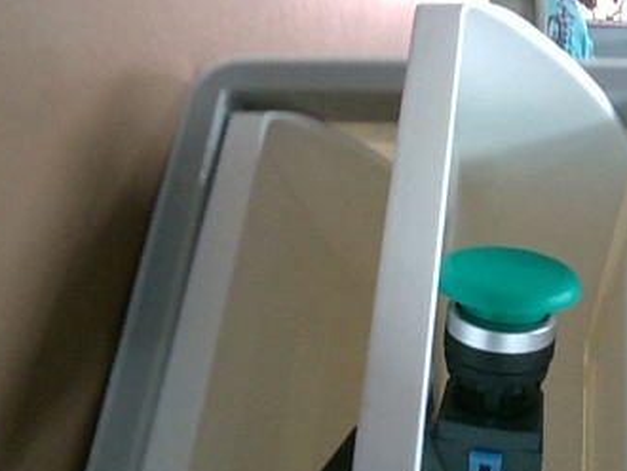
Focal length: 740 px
Need to know the nearer one: the point at [365, 443] or the green-capped button @ [504, 342].
The point at [365, 443].

Of the point at [236, 378] and the point at [449, 356], which lies nearer to the camera?
The point at [449, 356].

Is it more than 10 in from the camera to the point at [432, 318]? Yes or no?
No.

Can you tell if the point at [149, 380] is more than 3 in away from the camera? Yes or no?
Yes.

How much distance separates the camera from the point at [513, 295], in inches?
Roughly 7.1 in.

is the camera less than 14 in away from the point at [124, 211]
Yes or no?
Yes.

how far the green-capped button @ [504, 342] from the point at [432, 318]
In inches, please.
Roughly 1.9 in.

